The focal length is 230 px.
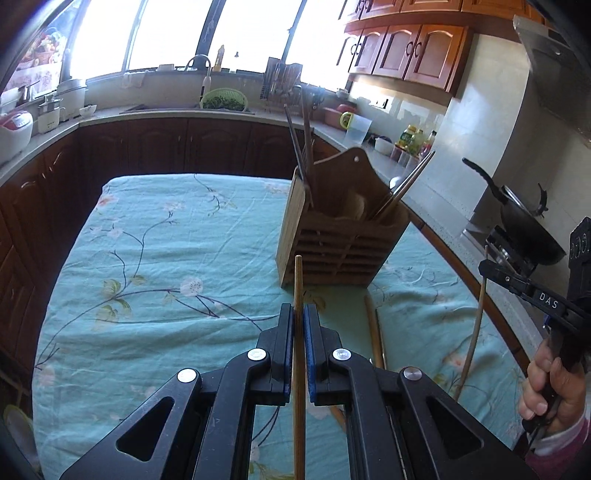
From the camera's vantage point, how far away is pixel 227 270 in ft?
0.96

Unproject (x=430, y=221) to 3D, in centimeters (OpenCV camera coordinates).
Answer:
(36.6, -8.7, 55.8)

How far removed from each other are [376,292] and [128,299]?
350 millimetres

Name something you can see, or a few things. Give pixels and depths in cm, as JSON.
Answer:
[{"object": "table", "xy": [147, 259], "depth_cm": 26.3}, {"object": "wooden holder", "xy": [343, 236], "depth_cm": 26.1}]

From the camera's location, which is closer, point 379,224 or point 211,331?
point 211,331

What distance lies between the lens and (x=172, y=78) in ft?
3.45

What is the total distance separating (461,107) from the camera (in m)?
0.63

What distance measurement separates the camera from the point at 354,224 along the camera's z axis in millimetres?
252

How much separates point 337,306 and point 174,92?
1.74 meters

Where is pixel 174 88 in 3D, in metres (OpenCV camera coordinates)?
(-0.883, -1.161, 1.109)

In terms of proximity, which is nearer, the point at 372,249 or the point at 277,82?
the point at 372,249

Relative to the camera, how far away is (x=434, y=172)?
0.83m

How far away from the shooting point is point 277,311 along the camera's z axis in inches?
10.52

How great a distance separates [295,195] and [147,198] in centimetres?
31.2

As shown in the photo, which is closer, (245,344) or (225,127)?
(245,344)

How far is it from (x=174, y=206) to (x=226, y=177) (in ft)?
0.54

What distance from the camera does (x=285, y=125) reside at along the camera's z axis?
44.59 inches

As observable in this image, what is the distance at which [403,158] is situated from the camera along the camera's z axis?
1.02 meters
